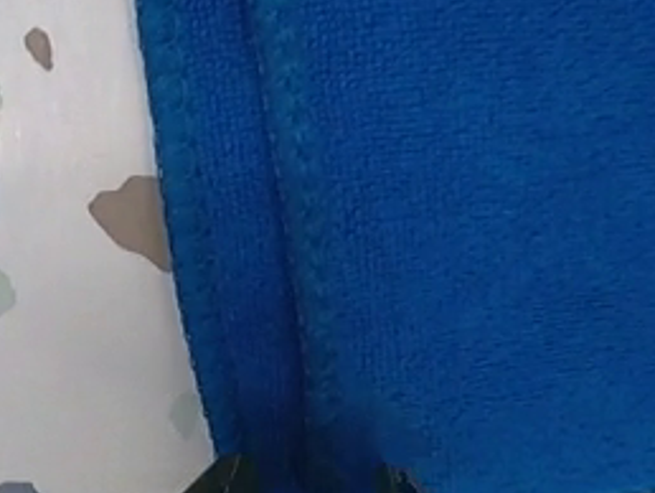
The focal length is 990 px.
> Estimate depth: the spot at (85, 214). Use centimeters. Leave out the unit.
13.8
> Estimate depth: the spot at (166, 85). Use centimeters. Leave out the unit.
13.1
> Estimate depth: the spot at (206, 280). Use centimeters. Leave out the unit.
14.2
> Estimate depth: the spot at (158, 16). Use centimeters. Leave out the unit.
12.8
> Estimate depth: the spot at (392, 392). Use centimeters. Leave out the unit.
15.1
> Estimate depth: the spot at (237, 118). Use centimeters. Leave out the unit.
13.4
